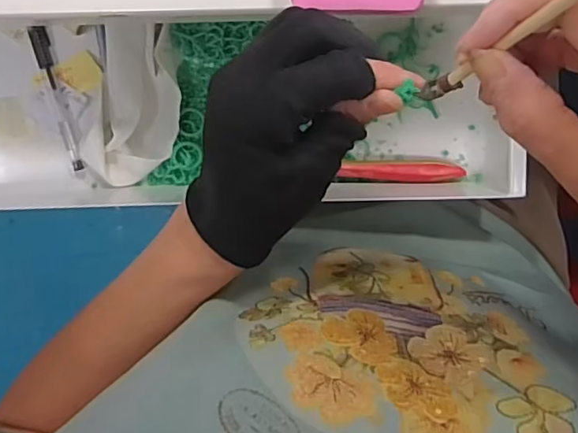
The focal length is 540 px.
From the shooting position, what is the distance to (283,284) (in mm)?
316

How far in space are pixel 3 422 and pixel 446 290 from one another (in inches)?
10.16

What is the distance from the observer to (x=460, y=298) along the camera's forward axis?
0.30 metres

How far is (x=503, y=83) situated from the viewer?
0.17 m

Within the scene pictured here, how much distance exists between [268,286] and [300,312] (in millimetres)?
44

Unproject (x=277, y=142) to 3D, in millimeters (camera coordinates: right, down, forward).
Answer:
(-4, -33, 230)

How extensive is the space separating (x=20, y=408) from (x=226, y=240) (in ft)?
0.55

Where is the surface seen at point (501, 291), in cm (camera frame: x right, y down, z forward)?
(13.0, 4.4, 33.1)

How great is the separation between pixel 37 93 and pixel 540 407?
0.41 m

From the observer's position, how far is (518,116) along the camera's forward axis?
173mm

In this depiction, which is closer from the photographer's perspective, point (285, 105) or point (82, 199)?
point (285, 105)

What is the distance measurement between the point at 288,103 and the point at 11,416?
24.2cm

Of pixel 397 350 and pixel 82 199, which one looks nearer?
pixel 397 350

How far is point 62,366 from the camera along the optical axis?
0.32 m

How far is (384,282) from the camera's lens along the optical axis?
310mm

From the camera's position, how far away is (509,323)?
0.28 meters

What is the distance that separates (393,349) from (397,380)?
0.02 metres

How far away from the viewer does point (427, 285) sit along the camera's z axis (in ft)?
1.03

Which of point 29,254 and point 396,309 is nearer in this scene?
point 396,309

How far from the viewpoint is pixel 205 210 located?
259 millimetres

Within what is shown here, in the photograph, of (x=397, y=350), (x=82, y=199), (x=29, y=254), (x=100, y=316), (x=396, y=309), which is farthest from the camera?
(x=29, y=254)

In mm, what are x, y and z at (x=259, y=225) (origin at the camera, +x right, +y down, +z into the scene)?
(-13, 3, 251)

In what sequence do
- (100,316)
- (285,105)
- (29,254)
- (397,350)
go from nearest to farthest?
1. (285,105)
2. (397,350)
3. (100,316)
4. (29,254)
